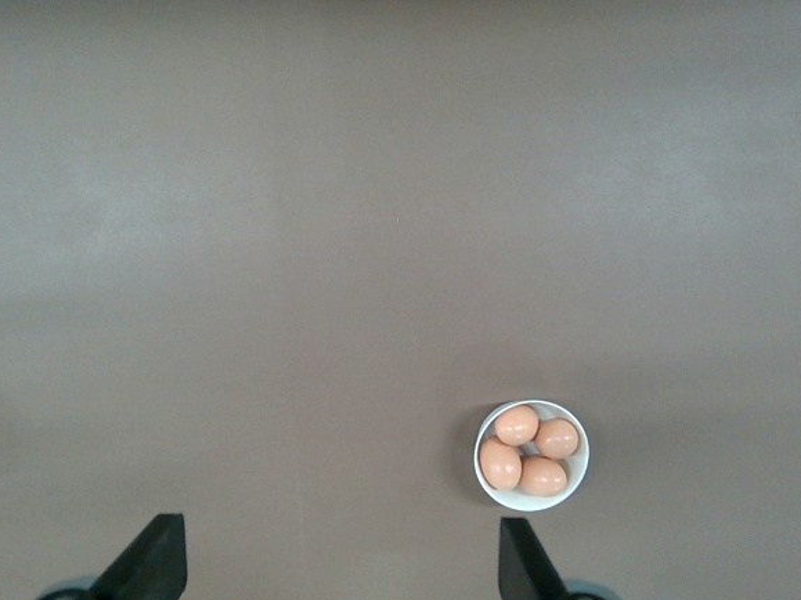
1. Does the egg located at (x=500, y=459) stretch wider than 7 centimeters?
No.
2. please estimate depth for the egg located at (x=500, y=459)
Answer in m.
About 0.546 meters.
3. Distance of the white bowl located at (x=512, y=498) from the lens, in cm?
About 55.6 centimeters.
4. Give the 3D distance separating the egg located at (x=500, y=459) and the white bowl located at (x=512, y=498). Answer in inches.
About 1.8 inches.
